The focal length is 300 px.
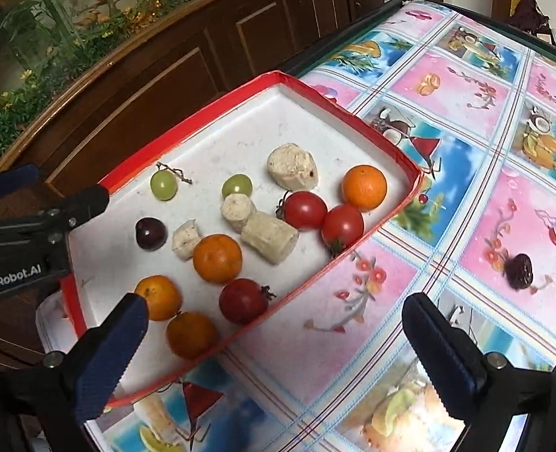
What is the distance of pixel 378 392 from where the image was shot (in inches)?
6.45

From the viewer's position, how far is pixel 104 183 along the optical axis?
0.265m

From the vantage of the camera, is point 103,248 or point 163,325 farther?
point 103,248

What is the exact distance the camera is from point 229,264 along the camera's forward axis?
202 millimetres

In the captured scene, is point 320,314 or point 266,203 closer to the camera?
point 320,314

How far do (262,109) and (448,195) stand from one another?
207 mm

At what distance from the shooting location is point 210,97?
3.396ft

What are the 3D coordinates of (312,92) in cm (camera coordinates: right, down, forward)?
(3.3, -12.8, 26.7)

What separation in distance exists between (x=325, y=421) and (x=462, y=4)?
5.339ft

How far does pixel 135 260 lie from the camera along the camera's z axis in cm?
24.4

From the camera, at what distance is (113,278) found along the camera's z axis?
0.239 meters

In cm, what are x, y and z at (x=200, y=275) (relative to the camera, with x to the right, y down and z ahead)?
(-5.5, 3.5, 20.6)

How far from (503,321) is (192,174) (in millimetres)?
295

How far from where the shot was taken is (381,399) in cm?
16.1

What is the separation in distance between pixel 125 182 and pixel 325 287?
220mm

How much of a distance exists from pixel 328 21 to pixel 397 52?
3.661 ft

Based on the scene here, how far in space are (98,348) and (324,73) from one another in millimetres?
351

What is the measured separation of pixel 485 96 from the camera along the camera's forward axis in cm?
26.8

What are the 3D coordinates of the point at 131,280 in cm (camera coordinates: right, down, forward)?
(-12.6, 4.9, 23.5)

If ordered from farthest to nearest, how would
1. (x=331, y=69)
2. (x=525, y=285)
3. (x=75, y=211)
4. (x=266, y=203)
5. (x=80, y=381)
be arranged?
(x=331, y=69), (x=266, y=203), (x=525, y=285), (x=75, y=211), (x=80, y=381)

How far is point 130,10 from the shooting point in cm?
65.6

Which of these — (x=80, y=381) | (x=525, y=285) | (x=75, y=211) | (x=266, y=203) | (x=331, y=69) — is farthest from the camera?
(x=331, y=69)

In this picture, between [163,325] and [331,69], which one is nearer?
[163,325]
